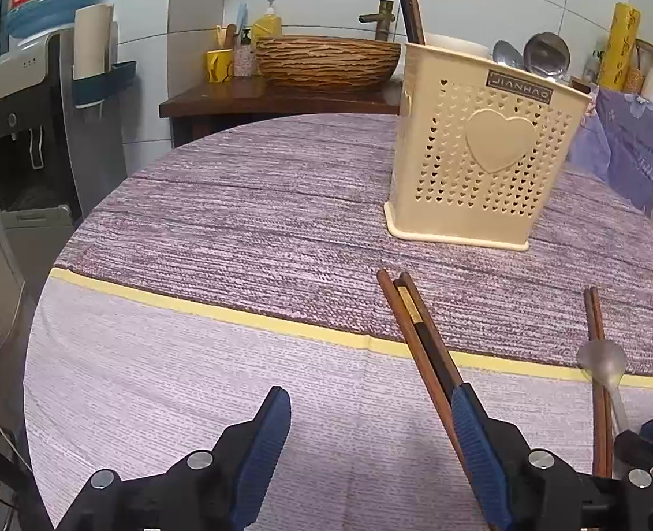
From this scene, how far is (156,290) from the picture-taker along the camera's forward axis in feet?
0.74

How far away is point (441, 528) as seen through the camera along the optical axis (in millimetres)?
115

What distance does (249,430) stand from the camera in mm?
90

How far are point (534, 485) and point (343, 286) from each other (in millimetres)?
185

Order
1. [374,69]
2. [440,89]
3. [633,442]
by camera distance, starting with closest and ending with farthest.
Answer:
[633,442] → [440,89] → [374,69]

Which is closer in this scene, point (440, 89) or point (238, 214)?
point (440, 89)

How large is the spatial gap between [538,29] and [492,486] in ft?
4.70

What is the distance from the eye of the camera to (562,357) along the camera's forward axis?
0.19 metres

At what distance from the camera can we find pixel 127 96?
0.78m

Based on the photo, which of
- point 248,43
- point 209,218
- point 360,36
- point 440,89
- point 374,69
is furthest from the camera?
point 360,36

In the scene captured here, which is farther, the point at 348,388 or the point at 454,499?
the point at 348,388

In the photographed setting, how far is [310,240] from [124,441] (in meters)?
0.20

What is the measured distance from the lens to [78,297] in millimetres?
217

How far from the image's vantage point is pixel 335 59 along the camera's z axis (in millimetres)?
715

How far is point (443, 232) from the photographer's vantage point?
11.19 inches

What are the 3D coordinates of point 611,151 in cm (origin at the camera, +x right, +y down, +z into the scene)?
(84.8, -38.4, 78.6)

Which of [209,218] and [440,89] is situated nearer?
[440,89]

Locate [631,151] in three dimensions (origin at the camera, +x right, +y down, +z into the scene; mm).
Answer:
(855, -364, 700)

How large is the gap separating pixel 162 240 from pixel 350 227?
0.516ft

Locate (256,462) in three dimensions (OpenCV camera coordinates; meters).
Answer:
(-0.020, 0.050, 0.081)

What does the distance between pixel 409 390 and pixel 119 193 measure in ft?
1.17

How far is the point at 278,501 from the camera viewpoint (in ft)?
0.41

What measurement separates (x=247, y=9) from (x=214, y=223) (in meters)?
1.08
